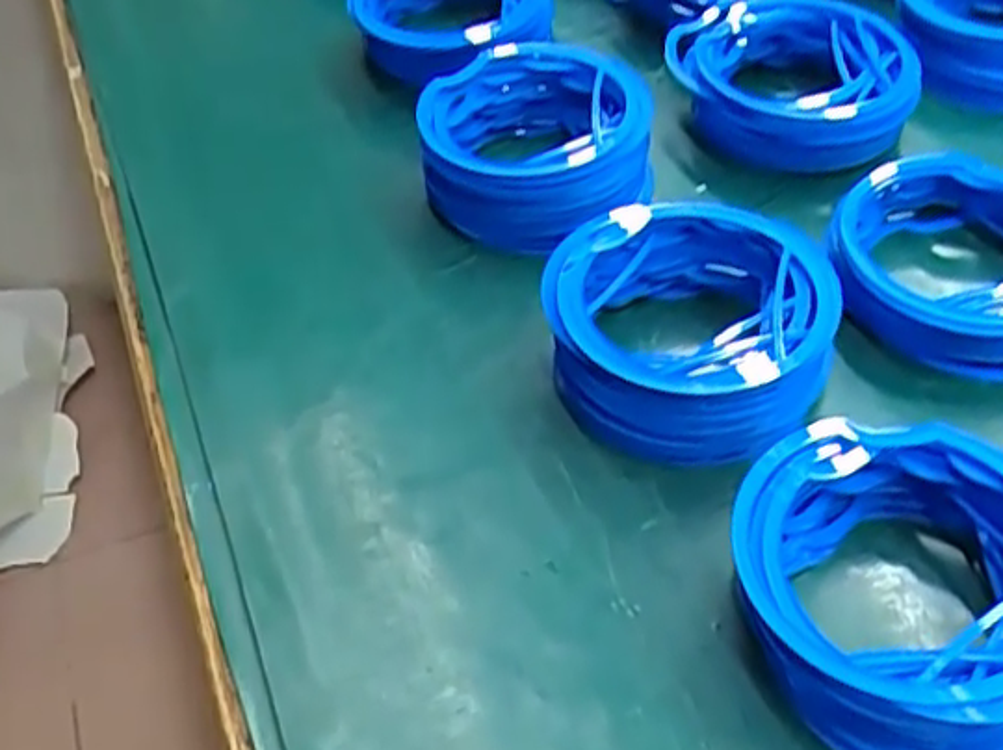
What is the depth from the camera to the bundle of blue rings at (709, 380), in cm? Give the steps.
Opposite edges: (541, 307), (842, 307)
True size across the view ≈ 11.0 cm
Apparent size = 842 - 541 = 301 px
Focal length ≈ 1070 px
Distance from the camera = focal length · true size / apparent size = 1070 · 11.0 / 301 = 39.1 cm
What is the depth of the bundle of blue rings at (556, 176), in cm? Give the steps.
Opposite edges: (420, 148), (650, 148)
True size across the view ≈ 10.1 cm
Apparent size = 650 - 420 = 230 px
Distance from the camera = focal length · true size / apparent size = 1070 · 10.1 / 230 = 47.0 cm
